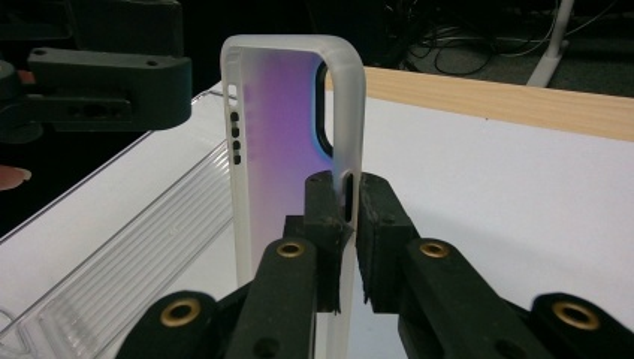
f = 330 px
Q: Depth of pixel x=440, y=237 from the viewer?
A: 24.6 cm
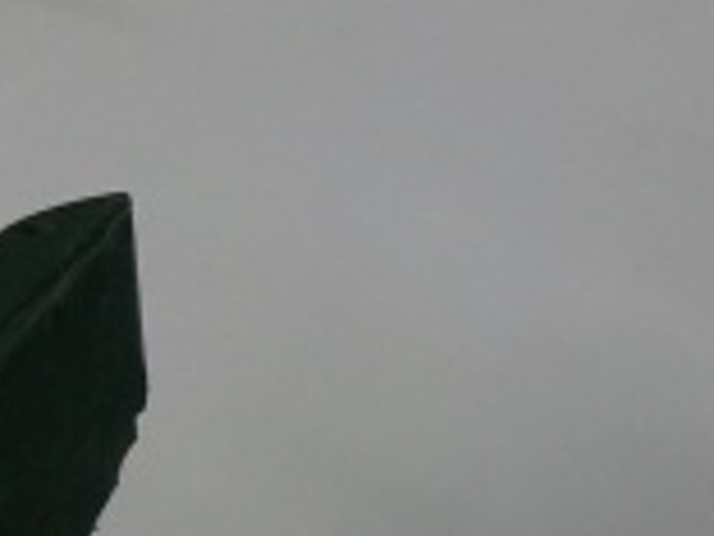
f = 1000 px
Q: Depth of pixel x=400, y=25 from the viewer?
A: 30.9 cm
